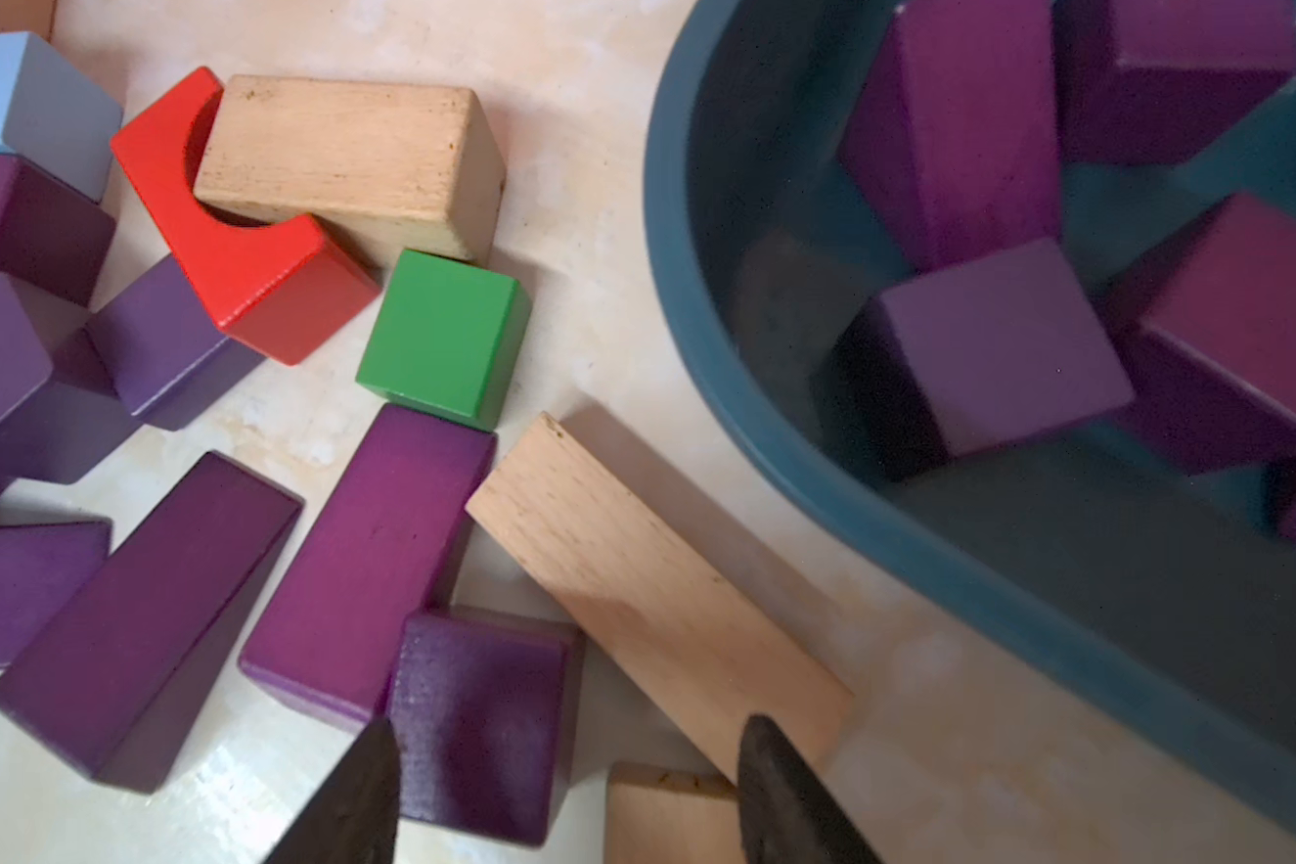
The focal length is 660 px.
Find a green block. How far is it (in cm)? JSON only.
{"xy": [455, 312], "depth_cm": 14.2}
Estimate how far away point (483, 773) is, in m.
0.106
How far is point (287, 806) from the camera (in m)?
0.136
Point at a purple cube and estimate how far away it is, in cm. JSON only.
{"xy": [1173, 15], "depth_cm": 11.8}
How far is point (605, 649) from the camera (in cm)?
12.1
